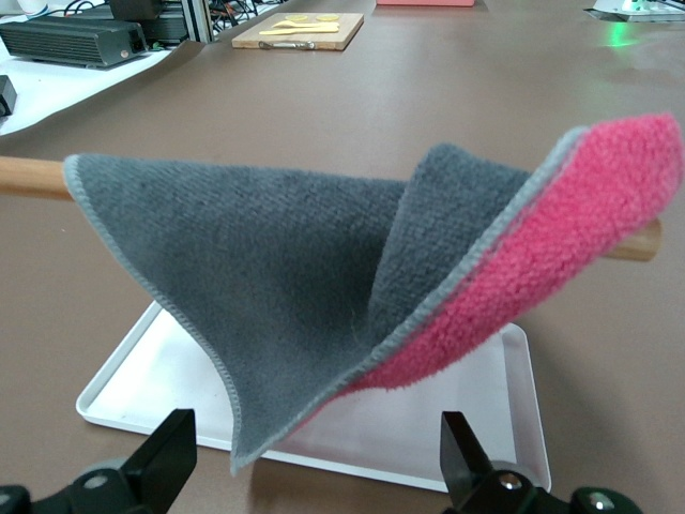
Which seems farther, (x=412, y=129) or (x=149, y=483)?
(x=412, y=129)

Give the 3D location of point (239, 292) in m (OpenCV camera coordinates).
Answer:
(-0.040, 0.012, 0.155)

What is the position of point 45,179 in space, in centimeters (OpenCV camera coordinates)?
(-11.5, -3.2, 15.8)

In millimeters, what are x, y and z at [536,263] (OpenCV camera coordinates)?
(46, 1, 100)

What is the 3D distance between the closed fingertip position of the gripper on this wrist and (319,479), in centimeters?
5.0

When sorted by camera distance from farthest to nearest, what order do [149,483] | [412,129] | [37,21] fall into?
[37,21]
[412,129]
[149,483]

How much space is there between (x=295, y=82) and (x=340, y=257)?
2.031 feet

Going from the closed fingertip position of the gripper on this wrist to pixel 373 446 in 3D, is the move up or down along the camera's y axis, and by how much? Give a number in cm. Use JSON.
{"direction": "down", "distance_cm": 2.9}

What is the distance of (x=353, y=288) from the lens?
14.4cm

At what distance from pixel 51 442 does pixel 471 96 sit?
62.7 centimetres

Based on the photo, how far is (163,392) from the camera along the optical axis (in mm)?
231

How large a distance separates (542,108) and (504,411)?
0.49 metres

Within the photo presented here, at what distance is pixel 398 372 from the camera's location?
0.383 feet

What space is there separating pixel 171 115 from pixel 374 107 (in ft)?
0.93

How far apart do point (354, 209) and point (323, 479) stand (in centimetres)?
13.3

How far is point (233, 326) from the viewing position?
0.532ft

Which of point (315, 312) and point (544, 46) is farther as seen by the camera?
point (544, 46)

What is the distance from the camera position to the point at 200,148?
48.5 cm

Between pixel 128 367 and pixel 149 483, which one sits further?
pixel 128 367

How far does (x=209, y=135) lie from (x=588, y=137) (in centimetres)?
48.8

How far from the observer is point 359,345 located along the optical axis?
143 millimetres

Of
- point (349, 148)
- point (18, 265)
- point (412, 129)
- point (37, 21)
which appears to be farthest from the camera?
point (37, 21)

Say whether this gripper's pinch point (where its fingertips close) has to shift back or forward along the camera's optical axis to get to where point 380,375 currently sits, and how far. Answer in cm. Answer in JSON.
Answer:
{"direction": "back", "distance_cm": 4.7}

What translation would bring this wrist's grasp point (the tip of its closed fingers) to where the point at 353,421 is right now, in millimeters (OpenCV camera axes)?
(14, 21, 52)

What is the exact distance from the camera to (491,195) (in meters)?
0.11

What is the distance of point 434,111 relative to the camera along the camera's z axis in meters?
0.57

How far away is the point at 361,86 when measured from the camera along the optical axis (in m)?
0.66
